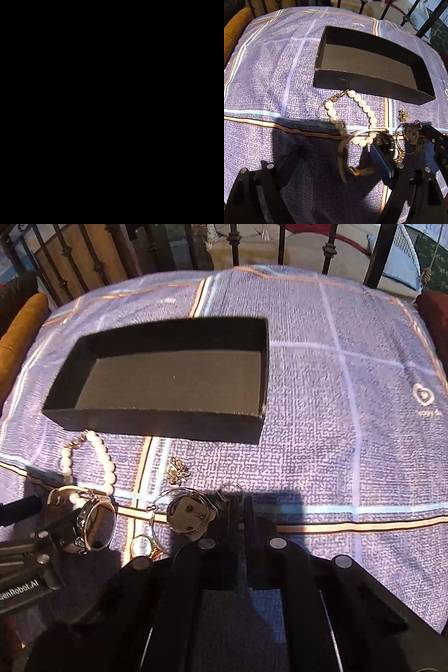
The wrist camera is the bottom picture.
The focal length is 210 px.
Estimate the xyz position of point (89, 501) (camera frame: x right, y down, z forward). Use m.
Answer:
(-0.092, 0.036, 0.120)

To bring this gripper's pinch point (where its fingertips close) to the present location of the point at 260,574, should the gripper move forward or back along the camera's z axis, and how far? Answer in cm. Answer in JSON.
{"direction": "back", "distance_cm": 6.2}

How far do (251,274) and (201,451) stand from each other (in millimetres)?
264

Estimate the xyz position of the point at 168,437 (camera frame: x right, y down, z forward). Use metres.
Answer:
(-0.043, -0.008, 0.159)

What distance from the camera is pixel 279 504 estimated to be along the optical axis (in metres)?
0.130

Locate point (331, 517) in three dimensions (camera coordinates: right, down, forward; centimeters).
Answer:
(7.0, 4.6, 12.1)

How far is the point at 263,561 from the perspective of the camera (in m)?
0.068

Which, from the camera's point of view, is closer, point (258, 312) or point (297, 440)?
point (297, 440)

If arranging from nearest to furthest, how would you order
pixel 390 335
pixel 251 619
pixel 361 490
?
pixel 251 619 → pixel 361 490 → pixel 390 335

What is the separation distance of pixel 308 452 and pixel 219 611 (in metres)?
0.123

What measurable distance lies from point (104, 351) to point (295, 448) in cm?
22.2

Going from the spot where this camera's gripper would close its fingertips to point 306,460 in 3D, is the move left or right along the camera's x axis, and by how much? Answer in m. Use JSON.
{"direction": "right", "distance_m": 0.046}

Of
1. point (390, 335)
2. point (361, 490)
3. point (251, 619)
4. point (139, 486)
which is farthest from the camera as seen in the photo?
point (390, 335)

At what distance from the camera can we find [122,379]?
18.8 centimetres

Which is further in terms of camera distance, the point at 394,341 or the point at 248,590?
the point at 394,341

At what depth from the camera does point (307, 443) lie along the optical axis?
0.142 metres

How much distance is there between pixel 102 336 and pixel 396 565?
33.1cm

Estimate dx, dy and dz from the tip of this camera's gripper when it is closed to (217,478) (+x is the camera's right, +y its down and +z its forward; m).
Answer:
(-0.014, -0.015, 0.014)

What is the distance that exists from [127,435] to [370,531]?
20.1 cm

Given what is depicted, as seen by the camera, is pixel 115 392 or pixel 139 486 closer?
pixel 139 486

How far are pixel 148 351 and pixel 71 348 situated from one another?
15.5 centimetres

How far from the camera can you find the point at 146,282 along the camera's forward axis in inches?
10.64

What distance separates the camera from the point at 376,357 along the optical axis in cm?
16.2

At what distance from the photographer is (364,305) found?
0.622 feet

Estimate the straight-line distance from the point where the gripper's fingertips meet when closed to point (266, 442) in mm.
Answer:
48

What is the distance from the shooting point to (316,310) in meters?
0.193

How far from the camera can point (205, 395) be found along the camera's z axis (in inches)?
6.64
